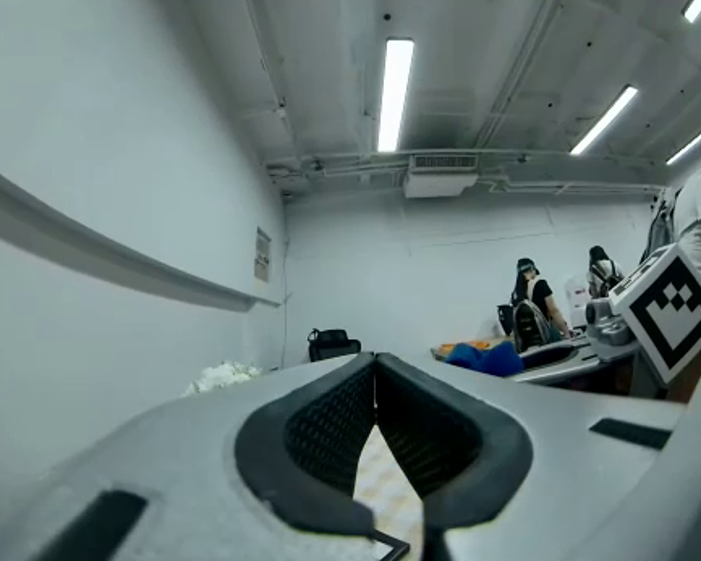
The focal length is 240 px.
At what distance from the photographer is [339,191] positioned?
3.484 meters

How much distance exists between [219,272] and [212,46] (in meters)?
1.776

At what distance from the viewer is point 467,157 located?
101.85 inches

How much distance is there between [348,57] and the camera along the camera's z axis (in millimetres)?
1599

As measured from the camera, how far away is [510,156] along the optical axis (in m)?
2.928

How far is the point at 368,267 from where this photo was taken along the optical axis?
3.287 m

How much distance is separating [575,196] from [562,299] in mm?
2113

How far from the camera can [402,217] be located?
11.101 feet

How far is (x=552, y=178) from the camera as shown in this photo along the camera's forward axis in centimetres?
312.4

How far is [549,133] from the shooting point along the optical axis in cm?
270.4

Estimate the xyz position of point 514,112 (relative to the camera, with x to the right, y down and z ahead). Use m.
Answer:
(2.244, -2.232, 2.391)

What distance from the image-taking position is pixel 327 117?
90.01 inches

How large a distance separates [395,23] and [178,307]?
279.8 cm

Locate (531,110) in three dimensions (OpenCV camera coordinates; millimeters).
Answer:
(2539, -2283, 2331)

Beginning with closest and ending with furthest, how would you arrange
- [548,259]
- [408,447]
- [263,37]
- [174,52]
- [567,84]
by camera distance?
1. [408,447]
2. [174,52]
3. [263,37]
4. [567,84]
5. [548,259]

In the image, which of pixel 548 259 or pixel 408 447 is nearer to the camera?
pixel 408 447

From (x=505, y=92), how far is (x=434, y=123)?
94.2 cm

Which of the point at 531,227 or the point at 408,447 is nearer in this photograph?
the point at 408,447

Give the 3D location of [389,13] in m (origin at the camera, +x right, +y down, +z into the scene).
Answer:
(0.277, -2.150, 1.243)

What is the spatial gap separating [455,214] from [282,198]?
8.567 ft

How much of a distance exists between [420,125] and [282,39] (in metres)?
1.887

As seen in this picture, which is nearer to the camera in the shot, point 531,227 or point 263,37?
point 263,37

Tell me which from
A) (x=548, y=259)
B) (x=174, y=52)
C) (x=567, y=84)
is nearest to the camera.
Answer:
(x=174, y=52)
